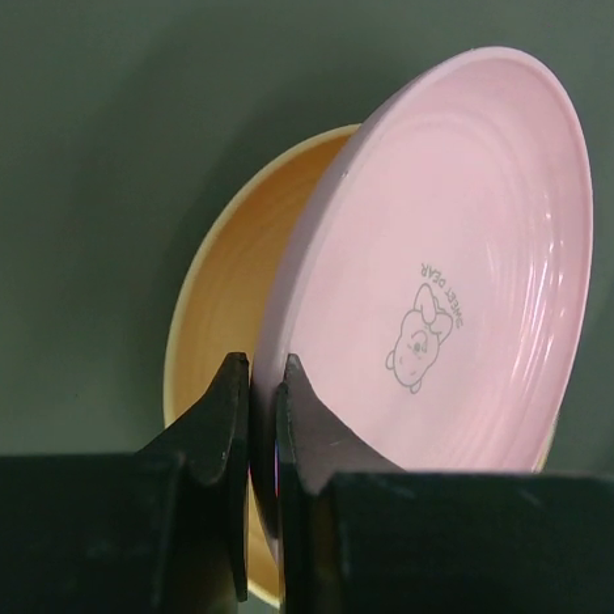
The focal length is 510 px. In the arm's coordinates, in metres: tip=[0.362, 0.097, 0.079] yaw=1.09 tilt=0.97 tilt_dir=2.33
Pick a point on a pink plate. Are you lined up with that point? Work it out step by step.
Pink plate: pixel (427, 300)
Where the gripper would land if lowered vertically: (204, 353)
Error right in the image ≈ 0.073 m
Error up in the image ≈ 0.020 m
Image right, in the arm's axes = (cos(yaw), sin(yaw)) = (cos(1.09), sin(1.09)) = (0.462, 0.887)
Image up, in the arm's axes = (-sin(yaw), cos(yaw)) = (-0.887, 0.462)
Move = error right × image right + error up × image up = 0.073 × (0.462, 0.887) + 0.020 × (-0.887, 0.462) = (0.016, 0.074) m
Target = tip + move = (0.362, 0.097) + (0.016, 0.074) = (0.378, 0.171) m
Length of the move = √(0.016² + 0.074²) = 0.076 m
Lined up (within 0.02 m)? 0.076 ≥ 0.02, so no
